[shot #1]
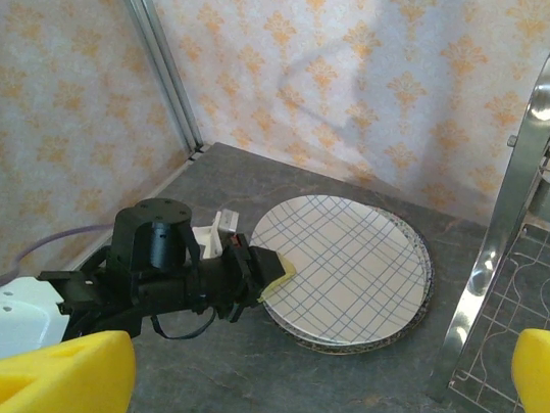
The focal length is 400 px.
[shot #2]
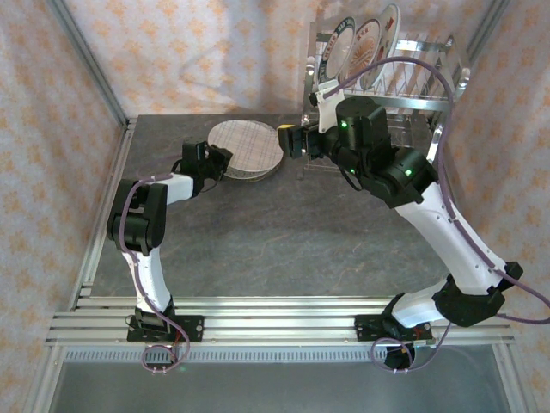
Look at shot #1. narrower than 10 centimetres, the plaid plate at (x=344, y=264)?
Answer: no
